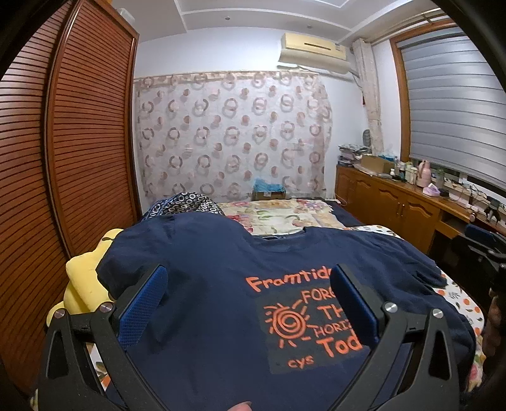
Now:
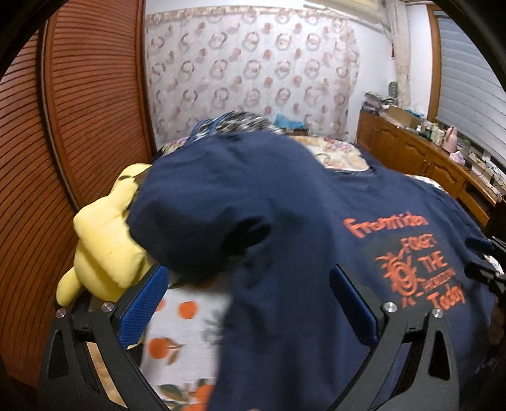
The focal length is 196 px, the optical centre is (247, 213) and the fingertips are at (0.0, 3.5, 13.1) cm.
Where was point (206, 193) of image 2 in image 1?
[138, 257]
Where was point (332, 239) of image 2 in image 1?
[219, 294]
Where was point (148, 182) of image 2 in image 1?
[112, 246]
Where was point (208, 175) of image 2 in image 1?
[143, 246]
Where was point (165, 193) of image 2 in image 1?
[118, 254]
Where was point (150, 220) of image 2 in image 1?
[108, 270]
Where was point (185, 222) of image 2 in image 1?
[122, 272]
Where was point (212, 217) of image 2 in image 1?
[135, 271]
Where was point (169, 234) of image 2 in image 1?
[116, 279]
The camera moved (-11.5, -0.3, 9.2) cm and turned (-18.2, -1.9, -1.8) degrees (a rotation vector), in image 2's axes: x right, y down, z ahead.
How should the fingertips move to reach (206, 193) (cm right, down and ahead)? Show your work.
Same point in image 1: (138, 257)
Lens distortion: too large to triangulate
Estimated depth ≈ 15.4 cm
Right of the camera = (x − centre x) × depth / focal length = (206 − 247) × 15.4 / 196 = -3.2 cm
Down from the camera = (y − centre y) × depth / focal length = (193 − 213) × 15.4 / 196 = -1.6 cm
Offset = (right, down, depth) − fingertips = (-3.2, -1.6, 15.4) − (0.0, 3.5, 13.1) = (-3.2, -5.1, 2.3) cm
Would the fingertips close on that exact spot? no
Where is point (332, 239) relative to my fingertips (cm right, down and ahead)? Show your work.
Same point in image 1: (219, 294)
Lens distortion: too large to triangulate
Estimated depth ≈ 16.1 cm
Right of the camera ≈ 7.5 cm
Down from the camera ≈ 2.3 cm
Offset = (right, down, depth) − fingertips = (7.5, 2.3, 16.1) − (0.0, 3.5, 13.1) = (7.5, -1.2, 3.0) cm
Would the fingertips close on that exact spot? no
